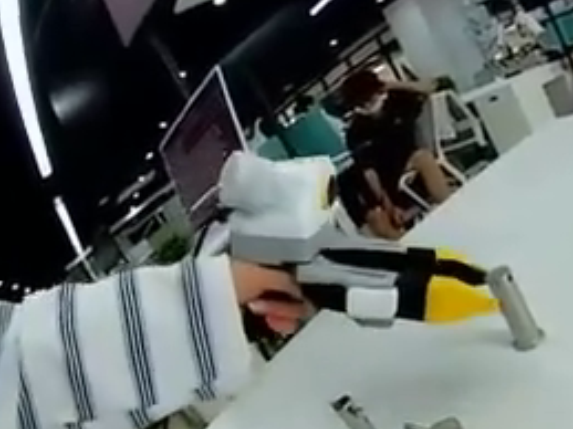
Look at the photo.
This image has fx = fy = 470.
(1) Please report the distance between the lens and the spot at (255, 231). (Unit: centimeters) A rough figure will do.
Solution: 31
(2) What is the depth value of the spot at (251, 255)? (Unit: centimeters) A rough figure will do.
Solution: 32
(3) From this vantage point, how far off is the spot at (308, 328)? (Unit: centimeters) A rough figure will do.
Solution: 65
